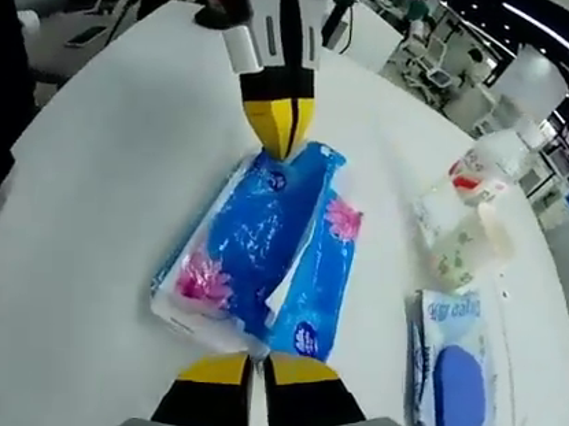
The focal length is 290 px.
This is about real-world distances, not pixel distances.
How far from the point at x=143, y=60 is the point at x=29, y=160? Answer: 19.8 cm
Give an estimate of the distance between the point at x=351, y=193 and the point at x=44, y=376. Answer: 30.1 cm
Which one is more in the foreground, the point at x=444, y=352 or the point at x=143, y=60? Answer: the point at x=444, y=352
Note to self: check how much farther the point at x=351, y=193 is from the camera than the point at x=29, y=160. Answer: 13.5 cm
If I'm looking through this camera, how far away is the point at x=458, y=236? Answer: 25.1 cm
